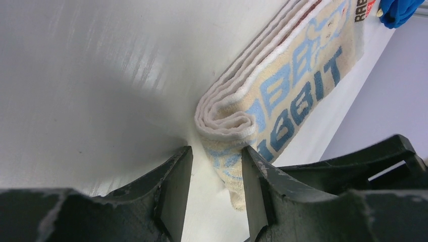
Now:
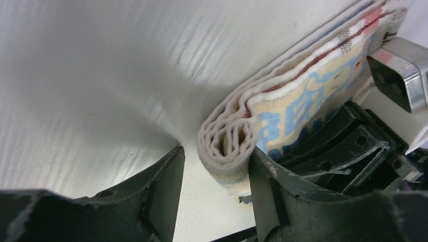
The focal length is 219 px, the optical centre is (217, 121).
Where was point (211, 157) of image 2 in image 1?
moved
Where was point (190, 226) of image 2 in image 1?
out of view
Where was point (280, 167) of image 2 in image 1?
on the gripper
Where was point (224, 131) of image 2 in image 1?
moved
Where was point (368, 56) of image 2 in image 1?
moved
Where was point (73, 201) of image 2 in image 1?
on the gripper
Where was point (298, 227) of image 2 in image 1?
on the gripper
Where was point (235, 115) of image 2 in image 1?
moved
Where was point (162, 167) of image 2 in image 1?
on the gripper
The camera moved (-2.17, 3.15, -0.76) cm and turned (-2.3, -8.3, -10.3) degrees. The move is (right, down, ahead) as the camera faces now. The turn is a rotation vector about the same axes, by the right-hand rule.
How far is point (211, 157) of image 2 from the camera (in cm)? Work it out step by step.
In image 1: it moved, so can't triangulate
Depth by eye ≈ 13.1 cm
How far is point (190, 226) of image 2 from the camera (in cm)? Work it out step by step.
In image 1: out of view, so can't triangulate
Depth by eye ≈ 24.4 cm
